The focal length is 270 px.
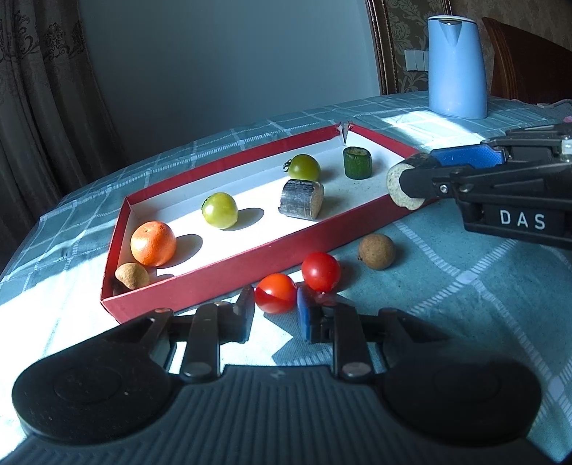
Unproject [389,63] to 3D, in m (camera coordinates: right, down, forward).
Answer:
(0.415, -0.660, 0.863)

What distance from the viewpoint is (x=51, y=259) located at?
0.28m

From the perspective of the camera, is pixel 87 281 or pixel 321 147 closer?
pixel 87 281

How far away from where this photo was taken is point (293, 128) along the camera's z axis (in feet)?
1.60

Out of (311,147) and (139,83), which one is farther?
(139,83)

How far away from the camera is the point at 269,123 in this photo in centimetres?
57.6

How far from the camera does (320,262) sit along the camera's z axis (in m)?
0.18

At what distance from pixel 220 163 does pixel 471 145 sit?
11.00 inches

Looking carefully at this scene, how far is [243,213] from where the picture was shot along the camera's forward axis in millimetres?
276

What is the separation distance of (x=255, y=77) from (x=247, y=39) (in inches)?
6.80

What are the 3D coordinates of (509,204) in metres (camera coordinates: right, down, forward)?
(0.089, -0.010, 0.080)

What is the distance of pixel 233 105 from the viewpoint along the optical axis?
3.497 feet

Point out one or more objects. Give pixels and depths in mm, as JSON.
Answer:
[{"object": "orange", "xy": [153, 243], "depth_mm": 213}, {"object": "round brown fruit", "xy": [377, 250], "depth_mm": 179}, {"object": "upright green chunk", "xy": [357, 162], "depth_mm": 281}, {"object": "table", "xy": [449, 304], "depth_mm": 143}, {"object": "shallow red tray", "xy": [227, 275], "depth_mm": 180}, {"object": "light green tomato", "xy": [219, 210], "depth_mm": 241}]

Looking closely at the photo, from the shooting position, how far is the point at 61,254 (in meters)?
0.28

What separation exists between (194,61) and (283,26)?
0.40 metres

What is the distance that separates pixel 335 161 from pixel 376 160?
54mm

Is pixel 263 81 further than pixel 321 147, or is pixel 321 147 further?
pixel 263 81

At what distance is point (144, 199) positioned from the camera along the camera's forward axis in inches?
12.04
